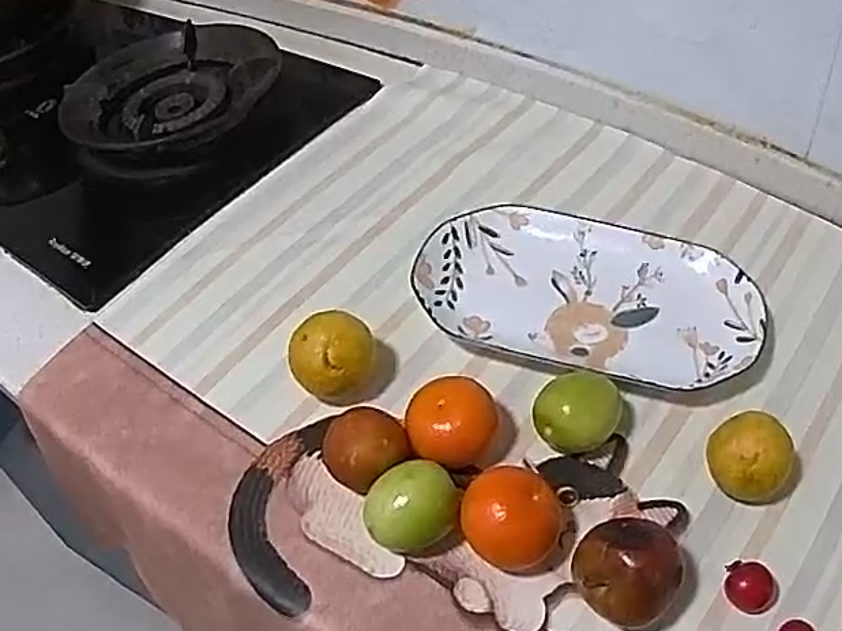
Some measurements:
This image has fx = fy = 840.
the brown fruit at (627, 566) camera range	46.4 cm
depth to the oval floral plate at (559, 289)	66.2 cm
true width of the brown fruit at (627, 566)	6.6 cm
